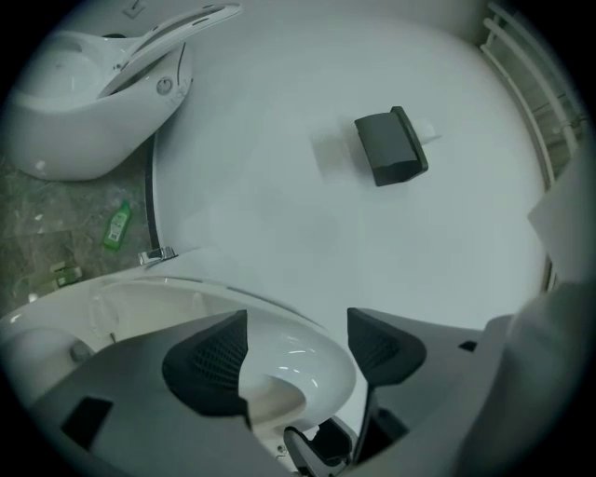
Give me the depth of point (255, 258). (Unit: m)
0.436 meters.

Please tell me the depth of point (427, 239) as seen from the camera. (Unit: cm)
33.7 centimeters or so.

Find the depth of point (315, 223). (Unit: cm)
The camera is 39.5 centimeters from point (315, 223).

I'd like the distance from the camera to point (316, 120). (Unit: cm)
36.5 centimeters, roughly.

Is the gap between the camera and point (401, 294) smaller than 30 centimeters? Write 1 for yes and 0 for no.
0

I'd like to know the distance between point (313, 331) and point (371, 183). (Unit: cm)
That's roughly 39.1 centimeters.

